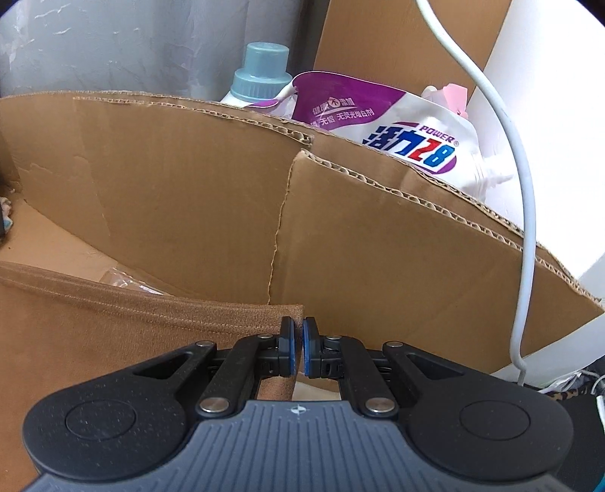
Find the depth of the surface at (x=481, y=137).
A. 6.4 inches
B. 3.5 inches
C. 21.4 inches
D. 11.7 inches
D

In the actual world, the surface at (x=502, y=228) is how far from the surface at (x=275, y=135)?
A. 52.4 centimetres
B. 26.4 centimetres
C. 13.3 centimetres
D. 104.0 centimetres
C

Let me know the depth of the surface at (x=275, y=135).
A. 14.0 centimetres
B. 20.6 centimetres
A

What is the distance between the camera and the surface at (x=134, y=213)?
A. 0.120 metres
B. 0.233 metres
B

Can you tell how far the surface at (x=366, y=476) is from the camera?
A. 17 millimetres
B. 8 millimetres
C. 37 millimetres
C

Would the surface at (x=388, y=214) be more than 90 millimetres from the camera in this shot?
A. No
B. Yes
B

